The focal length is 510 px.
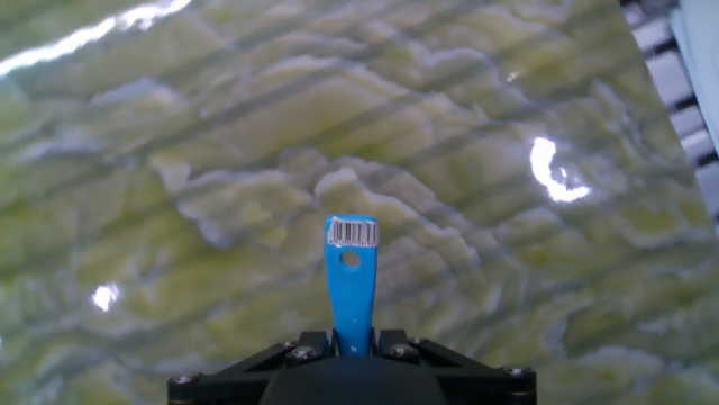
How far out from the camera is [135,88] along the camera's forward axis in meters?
0.349

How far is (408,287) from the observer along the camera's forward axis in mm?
349

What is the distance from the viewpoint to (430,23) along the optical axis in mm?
348

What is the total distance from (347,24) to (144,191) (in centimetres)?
18.1

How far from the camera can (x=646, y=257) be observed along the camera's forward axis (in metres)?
0.347

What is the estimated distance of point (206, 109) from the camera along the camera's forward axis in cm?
34.9

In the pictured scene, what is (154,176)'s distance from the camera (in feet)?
1.147

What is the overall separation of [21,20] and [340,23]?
8.63 inches

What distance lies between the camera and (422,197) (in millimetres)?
349

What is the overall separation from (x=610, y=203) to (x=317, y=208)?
20.0 cm

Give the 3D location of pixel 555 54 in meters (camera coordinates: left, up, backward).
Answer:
(-0.131, 0.097, -0.347)

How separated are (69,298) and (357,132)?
0.751 feet

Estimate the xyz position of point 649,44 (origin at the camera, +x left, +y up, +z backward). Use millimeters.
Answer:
(-195, 104, -347)

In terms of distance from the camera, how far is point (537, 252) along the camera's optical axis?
34.8cm

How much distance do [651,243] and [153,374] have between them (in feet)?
1.154

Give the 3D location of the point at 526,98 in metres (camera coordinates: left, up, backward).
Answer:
(-0.111, 0.068, -0.348)

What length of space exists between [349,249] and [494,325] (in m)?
0.226

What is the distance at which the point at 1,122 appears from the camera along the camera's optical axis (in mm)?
350
